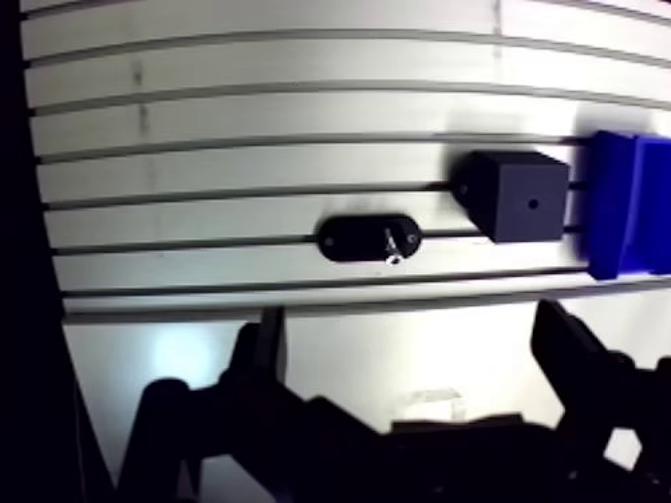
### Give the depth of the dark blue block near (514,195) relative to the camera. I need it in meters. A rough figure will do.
0.44 meters

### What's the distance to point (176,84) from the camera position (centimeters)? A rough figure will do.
44 centimeters

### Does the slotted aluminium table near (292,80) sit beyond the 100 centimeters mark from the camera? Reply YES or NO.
NO

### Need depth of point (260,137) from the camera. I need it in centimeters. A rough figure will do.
48 centimeters

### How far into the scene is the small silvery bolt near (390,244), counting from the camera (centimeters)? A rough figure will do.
49 centimeters

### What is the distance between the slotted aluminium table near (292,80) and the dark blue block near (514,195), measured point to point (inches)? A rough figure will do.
9 inches

